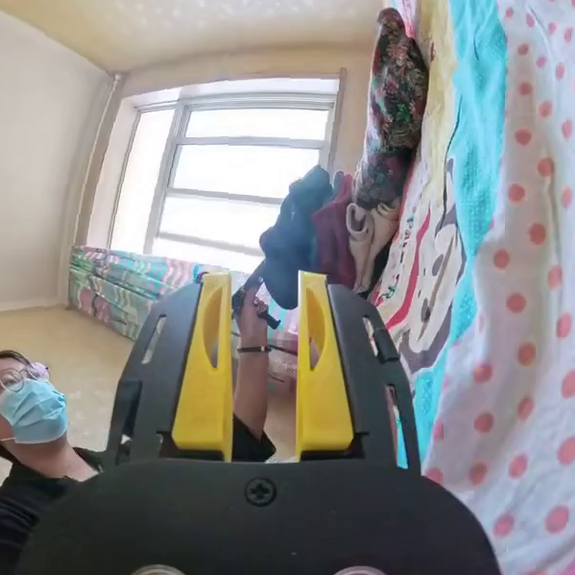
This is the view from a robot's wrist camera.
Tell me how far into the scene the point at <187, 106> sits, measured from the camera. (Unit: metres) Reply in plain English.
2.25 m, roughly.
Which one is deeper in the image, the point at <209, 211> or the point at <331, 211>? Reply in plain English.
The point at <209, 211> is further.
How far is the point at <331, 211> to the point at <218, 155> (metres)? Reply in plain English.
They're about 1.96 m apart.
Is distance camera to the point at <93, 72> smaller than 1.1 m? Write 1 for yes and 0 for no.
0
does the point at <238, 265> sit further than 5 m away from the lens
Write 1 for yes and 0 for no.
0
